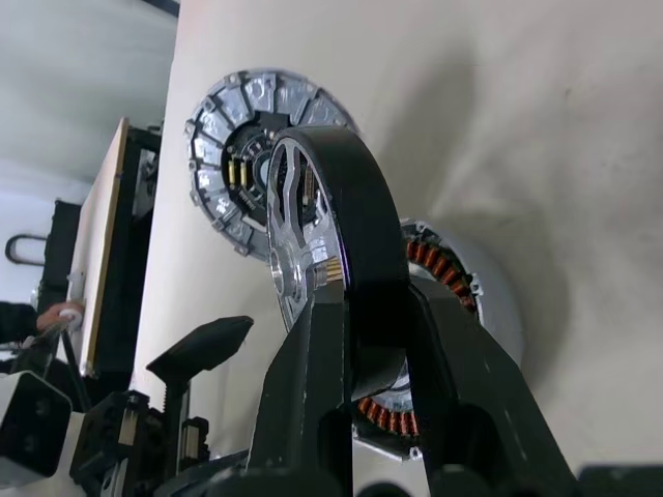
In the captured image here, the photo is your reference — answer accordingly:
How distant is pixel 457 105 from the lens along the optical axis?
17.9 centimetres

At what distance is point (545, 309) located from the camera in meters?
0.136

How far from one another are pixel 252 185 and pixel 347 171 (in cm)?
11.7

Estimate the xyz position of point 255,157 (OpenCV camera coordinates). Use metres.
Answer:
(-0.032, -0.040, 0.178)

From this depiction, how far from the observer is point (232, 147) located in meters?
0.175

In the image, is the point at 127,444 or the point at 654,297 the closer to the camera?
the point at 654,297

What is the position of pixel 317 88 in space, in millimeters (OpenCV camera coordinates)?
(-4, -69, 173)

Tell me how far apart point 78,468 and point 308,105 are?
203mm

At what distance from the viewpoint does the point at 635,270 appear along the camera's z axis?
0.383 ft

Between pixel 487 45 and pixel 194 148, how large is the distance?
0.134 meters

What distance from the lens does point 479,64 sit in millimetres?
172

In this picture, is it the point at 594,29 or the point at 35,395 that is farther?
the point at 35,395

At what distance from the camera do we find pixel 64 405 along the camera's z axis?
0.656 feet

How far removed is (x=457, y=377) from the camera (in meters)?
0.063

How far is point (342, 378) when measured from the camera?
0.209ft

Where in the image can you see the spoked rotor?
[332,227]

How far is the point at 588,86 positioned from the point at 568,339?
0.084m

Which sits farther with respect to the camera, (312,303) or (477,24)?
(477,24)
